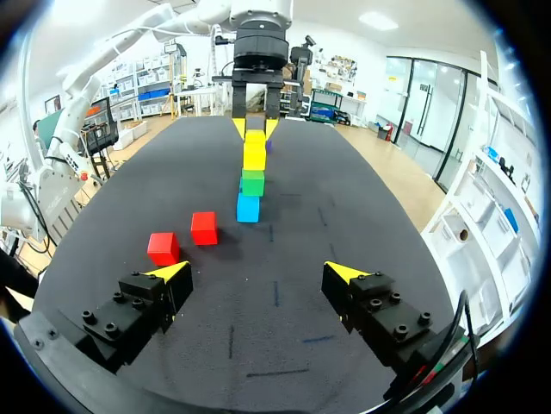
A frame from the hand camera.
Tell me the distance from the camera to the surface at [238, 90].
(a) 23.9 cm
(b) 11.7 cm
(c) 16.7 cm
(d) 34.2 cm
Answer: a
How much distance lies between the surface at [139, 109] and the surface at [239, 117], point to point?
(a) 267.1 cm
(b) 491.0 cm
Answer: b
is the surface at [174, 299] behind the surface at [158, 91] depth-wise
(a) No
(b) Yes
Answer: a
